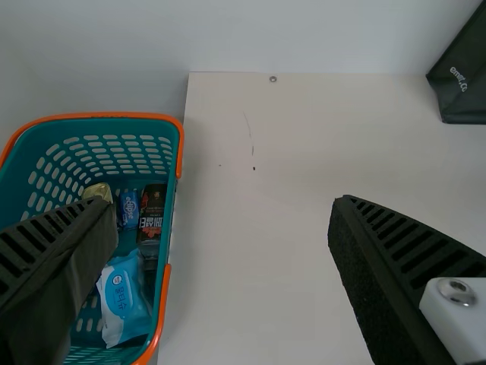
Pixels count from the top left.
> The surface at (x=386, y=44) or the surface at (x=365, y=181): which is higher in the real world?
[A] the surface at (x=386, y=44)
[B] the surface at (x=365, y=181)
A
